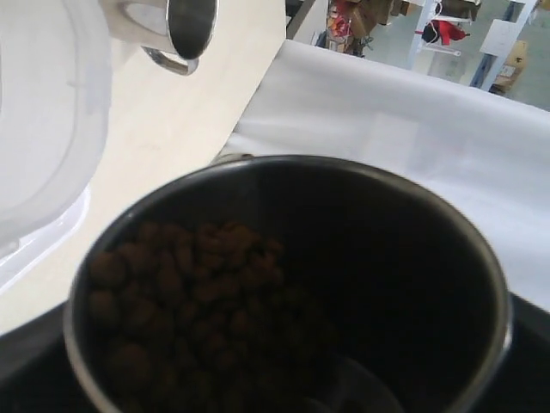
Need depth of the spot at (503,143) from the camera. About 66.5 centimeters.
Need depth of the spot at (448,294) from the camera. About 9.6 centimeters.
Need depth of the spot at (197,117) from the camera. About 58.9 centimeters.
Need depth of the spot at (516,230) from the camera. About 61.6 centimeters.
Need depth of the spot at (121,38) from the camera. About 36.3 centimeters.
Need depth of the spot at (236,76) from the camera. About 67.8 centimeters.
